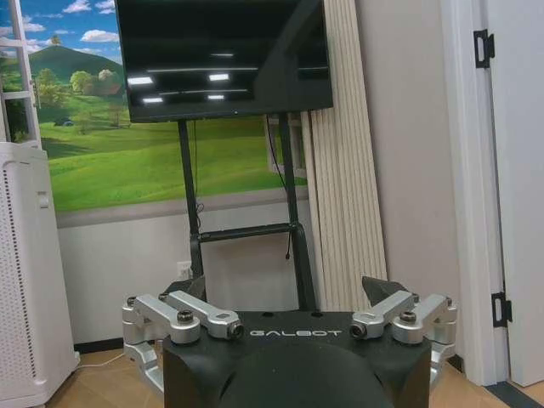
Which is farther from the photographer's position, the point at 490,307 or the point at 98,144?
the point at 98,144

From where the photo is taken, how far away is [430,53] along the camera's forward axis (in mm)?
1276

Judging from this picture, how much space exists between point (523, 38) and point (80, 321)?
2.31m

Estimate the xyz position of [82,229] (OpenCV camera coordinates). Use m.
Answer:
(-0.973, 0.122, 1.742)

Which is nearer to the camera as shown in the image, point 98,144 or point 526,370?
point 526,370

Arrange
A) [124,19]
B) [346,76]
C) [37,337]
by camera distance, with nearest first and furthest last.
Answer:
[37,337]
[124,19]
[346,76]

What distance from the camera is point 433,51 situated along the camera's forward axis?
4.130 feet

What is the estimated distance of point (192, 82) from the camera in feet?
4.97

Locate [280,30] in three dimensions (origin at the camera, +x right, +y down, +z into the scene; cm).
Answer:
(5.7, -83.4, 156.4)

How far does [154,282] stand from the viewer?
1805mm

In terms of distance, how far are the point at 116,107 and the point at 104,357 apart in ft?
4.28

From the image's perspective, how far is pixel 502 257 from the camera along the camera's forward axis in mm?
1191

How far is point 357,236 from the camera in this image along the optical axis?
1.77 meters

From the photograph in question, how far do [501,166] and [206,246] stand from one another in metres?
1.38

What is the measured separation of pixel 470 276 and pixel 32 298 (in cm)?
163.3

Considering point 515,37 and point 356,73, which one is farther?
point 356,73

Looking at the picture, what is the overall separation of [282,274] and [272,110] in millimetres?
894

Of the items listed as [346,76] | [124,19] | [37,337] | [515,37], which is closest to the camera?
[515,37]

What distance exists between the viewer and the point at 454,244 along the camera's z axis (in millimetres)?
1276

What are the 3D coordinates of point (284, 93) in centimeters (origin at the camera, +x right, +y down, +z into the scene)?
(7.8, -54.4, 159.0)

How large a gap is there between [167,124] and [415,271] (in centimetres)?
143.7

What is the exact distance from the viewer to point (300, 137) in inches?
72.48

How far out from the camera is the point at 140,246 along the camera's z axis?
5.847 feet
